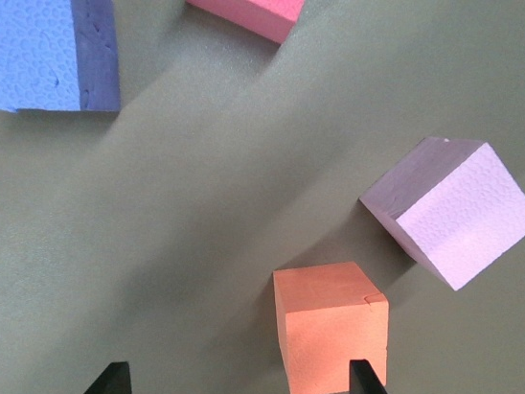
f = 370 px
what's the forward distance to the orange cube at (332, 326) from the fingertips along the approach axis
4.4 cm
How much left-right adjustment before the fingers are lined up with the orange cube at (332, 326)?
right 4.9 cm
